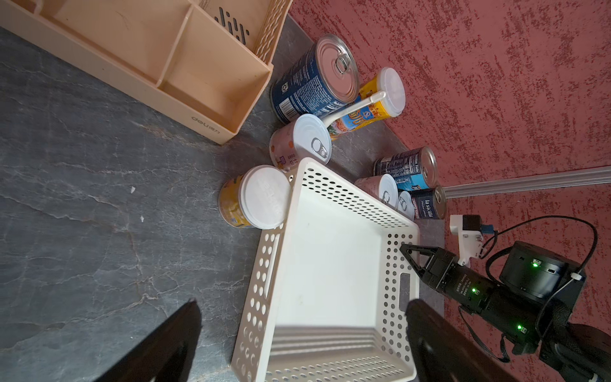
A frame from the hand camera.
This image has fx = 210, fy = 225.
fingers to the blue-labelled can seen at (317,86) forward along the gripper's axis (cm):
24
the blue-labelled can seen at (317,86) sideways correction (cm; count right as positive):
2
